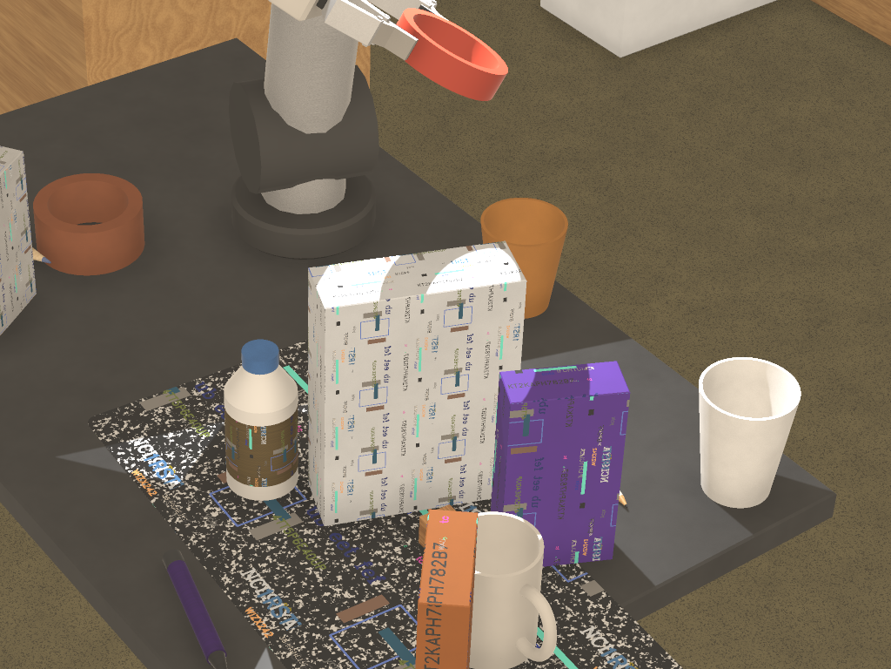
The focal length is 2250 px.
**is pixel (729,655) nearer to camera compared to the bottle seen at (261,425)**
No.

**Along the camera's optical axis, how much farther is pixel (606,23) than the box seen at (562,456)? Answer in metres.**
That's about 1.95 metres.

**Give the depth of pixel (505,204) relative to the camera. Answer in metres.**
Around 2.08 metres.

